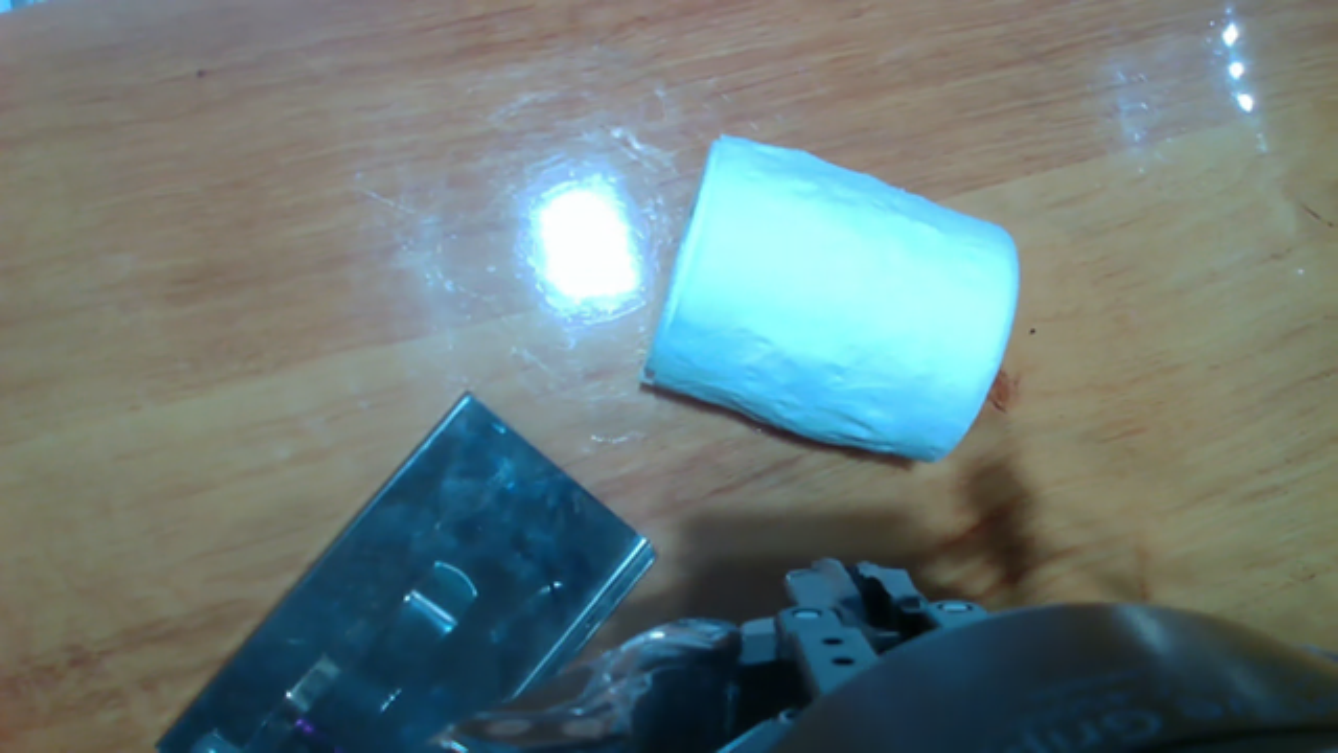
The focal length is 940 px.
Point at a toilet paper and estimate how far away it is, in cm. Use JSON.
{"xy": [843, 302], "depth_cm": 30.4}
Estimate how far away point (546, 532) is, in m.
0.382
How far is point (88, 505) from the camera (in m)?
0.375
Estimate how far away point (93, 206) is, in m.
0.373
